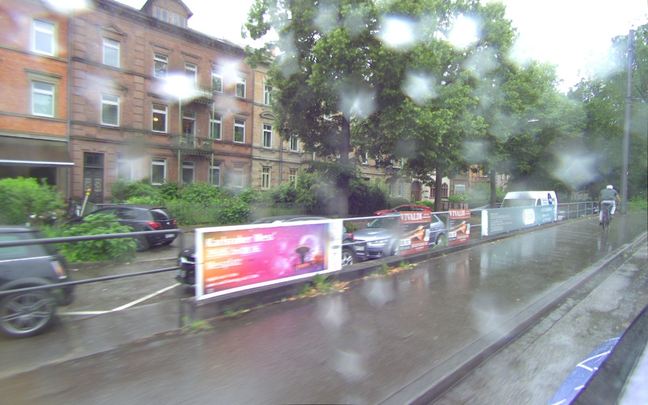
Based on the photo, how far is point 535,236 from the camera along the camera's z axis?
33.7 feet

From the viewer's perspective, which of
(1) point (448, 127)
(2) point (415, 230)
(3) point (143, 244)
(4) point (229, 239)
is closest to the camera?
(4) point (229, 239)

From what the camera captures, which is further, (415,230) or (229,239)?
(415,230)

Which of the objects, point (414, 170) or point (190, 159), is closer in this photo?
point (190, 159)

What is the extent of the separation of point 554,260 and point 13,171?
24769 mm

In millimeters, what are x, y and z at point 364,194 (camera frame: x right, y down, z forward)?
(3750, -318, 28112)

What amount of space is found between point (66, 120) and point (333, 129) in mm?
16026

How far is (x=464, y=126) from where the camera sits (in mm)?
15210

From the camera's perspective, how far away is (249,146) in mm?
28452

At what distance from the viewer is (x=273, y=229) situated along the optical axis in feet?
14.9

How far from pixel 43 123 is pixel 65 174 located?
298 centimetres

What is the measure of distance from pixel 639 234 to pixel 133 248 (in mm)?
16219

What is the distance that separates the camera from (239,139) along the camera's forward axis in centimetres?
2813

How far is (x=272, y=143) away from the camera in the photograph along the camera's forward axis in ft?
98.5

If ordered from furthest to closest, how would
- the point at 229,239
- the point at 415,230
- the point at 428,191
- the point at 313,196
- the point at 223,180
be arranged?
the point at 428,191
the point at 223,180
the point at 313,196
the point at 415,230
the point at 229,239

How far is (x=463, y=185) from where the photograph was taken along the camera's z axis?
54.1 metres

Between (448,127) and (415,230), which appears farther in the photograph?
(448,127)

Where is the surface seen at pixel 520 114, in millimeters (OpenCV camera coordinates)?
(17054, -6878, 28425)

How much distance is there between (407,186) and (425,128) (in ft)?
109

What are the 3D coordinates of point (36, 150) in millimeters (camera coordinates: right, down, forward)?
(-15248, -2500, 18069)

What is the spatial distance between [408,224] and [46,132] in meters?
22.1

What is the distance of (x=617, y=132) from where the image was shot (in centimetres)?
3279

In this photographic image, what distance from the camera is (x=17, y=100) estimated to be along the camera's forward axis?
18.5 m
